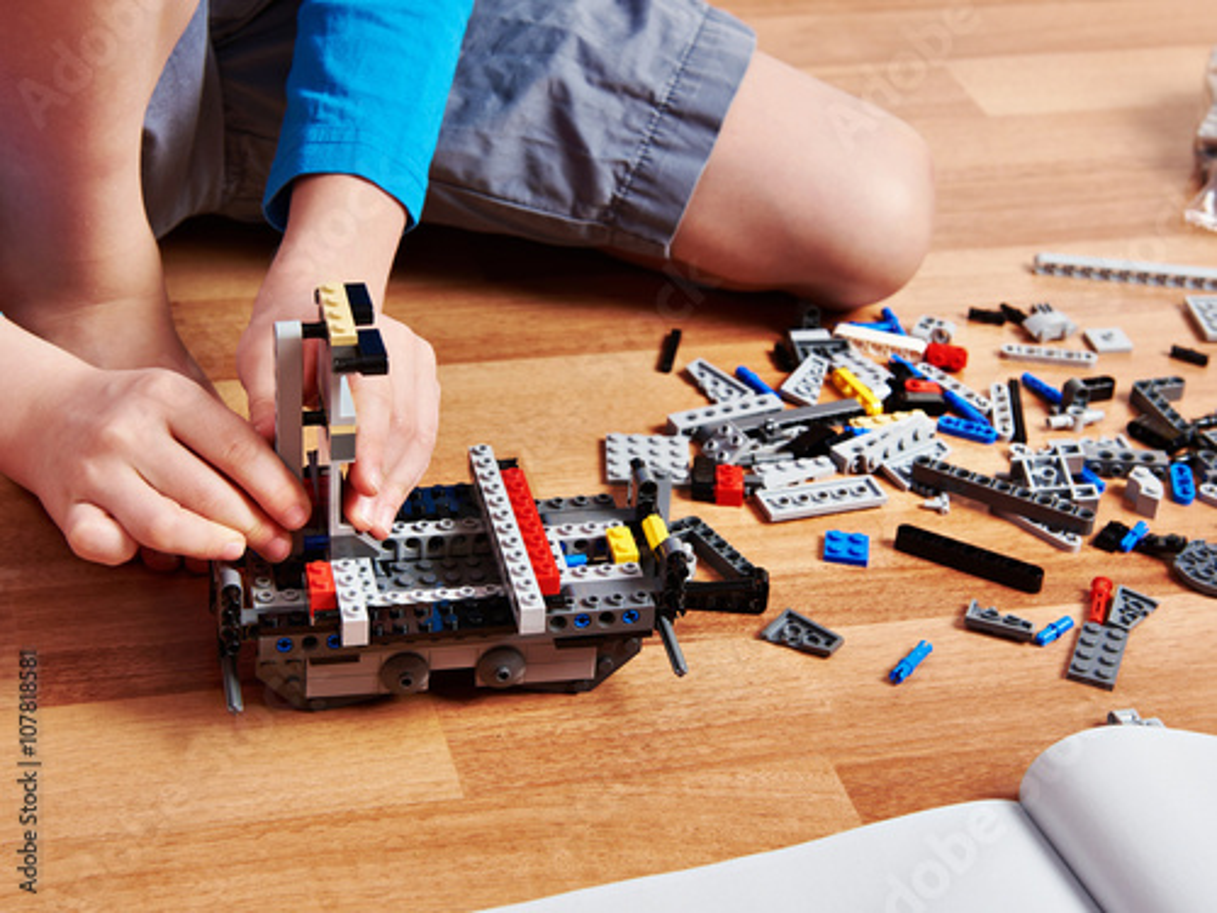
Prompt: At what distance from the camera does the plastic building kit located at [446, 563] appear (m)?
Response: About 0.850 metres from the camera.

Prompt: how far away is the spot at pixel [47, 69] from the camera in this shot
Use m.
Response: Around 0.864 metres.

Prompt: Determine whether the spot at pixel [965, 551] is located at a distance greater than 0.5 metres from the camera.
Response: Yes.

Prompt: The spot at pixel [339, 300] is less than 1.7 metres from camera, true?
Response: Yes.

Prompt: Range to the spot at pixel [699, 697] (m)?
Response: Somewhere near 0.869 metres.

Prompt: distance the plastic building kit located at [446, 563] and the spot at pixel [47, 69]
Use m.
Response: Around 0.242 metres.

